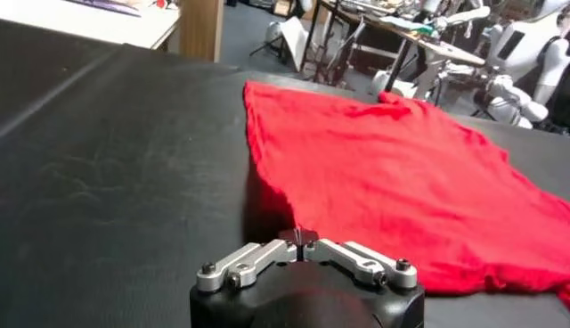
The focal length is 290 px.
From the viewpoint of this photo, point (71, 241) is 0.235 meters away.
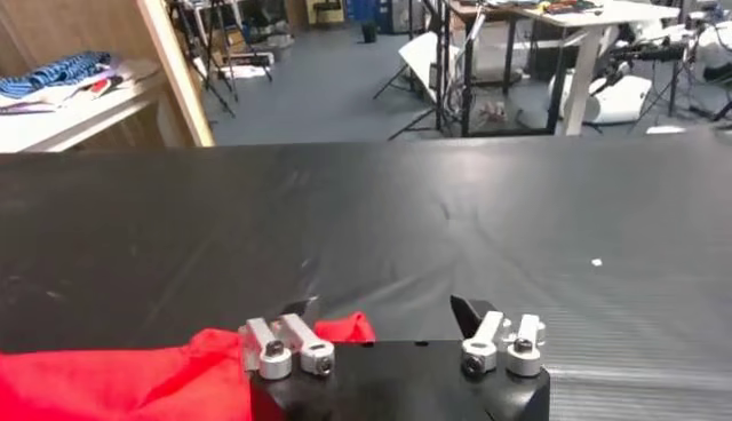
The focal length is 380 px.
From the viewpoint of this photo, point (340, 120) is 2.925 meters away.
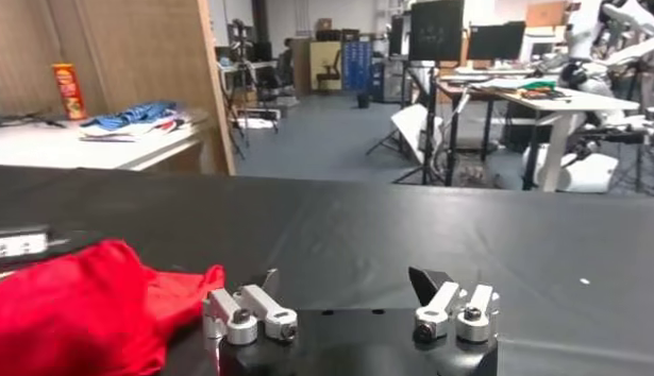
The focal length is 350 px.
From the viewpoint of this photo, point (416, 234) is 0.482 meters away.
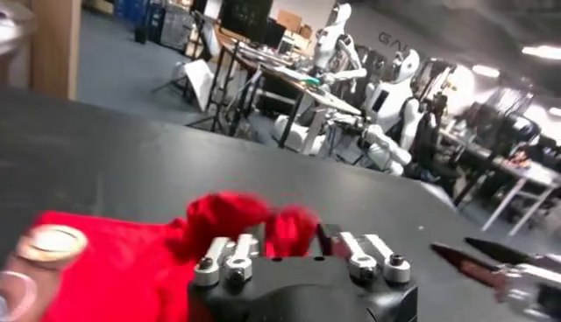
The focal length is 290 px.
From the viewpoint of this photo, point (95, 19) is 5.311 meters away.
